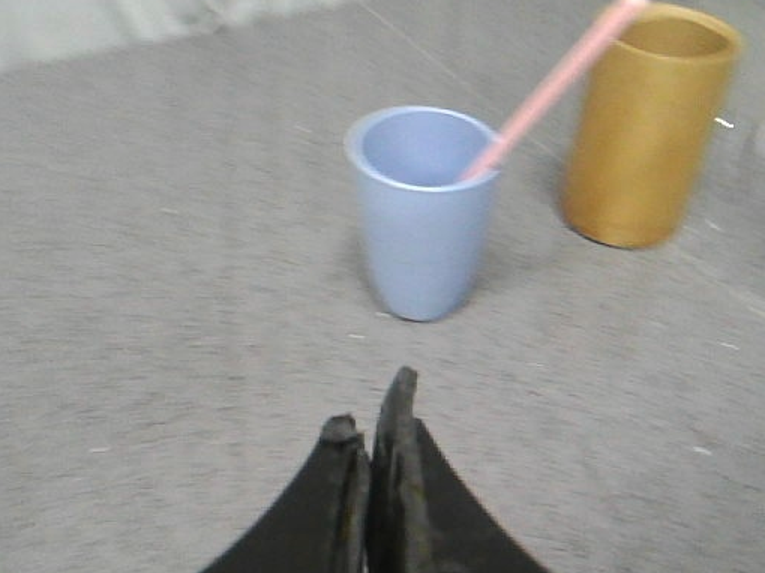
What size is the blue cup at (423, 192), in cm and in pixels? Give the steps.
Physical span ≈ 12.0 cm
Edges: (417, 107), (433, 318)
Span in pixels = √((433 − 417)² + (318 − 107)²) = 212 px
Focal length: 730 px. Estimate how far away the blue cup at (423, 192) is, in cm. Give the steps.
Depth = focal length × physical span / span in pixels = 730 × 12.0 / 212 = 41.3 cm
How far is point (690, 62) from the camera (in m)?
0.41
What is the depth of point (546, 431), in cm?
38.5
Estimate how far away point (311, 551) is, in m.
0.08
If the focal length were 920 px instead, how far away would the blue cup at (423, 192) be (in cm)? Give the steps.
Depth = focal length × physical span / span in pixels = 920 × 12.0 / 212 = 52.1 cm
